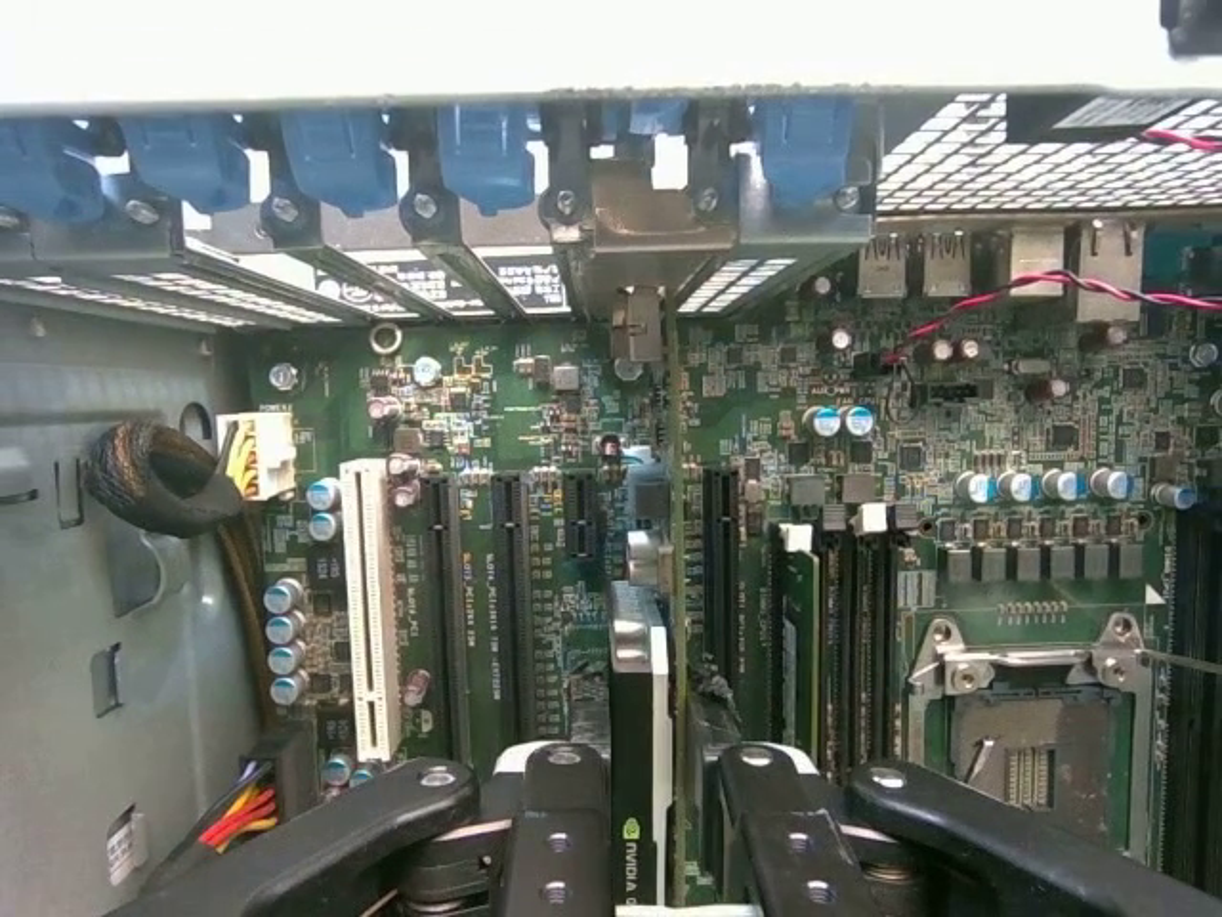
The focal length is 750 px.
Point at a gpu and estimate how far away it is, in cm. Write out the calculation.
Location: (644, 734)
Endpoints: (611, 743), (671, 743)
Span in the image = 671 - 611 = 60 px
Actual span: about 1.1 cm
Distance from the camera = focal length * actual span / span in the image = 750 * 1.1 / 60 = 13.8 cm
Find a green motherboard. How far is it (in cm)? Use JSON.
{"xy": [955, 554], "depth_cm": 22.1}
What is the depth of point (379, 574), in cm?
21.3
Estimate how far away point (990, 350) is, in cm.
21.9
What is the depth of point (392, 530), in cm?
22.0
